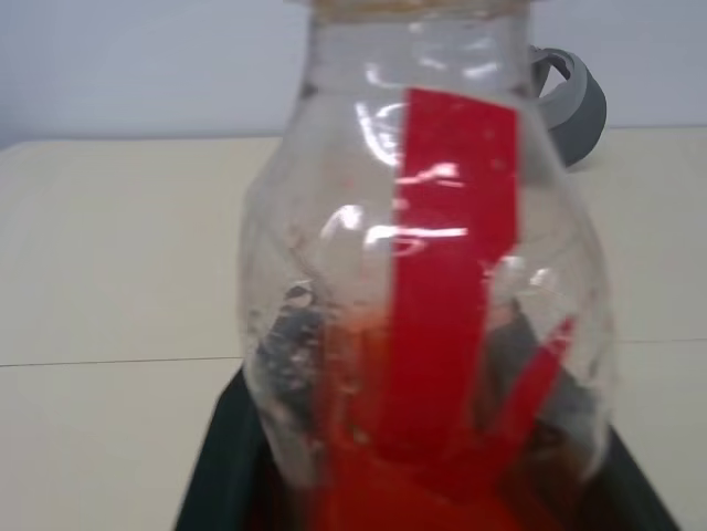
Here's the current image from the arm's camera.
The distance from the camera to the spot at pixel (138, 387) exceeds that to the spot at pixel (199, 466) by 13.2 cm.
How much farther the spot at pixel (567, 106) is than the spot at pixel (630, 328) from the camera: 11.9 cm.
The spot at pixel (138, 387) lies at a distance from the spot at pixel (199, 466) of about 15.3 cm.
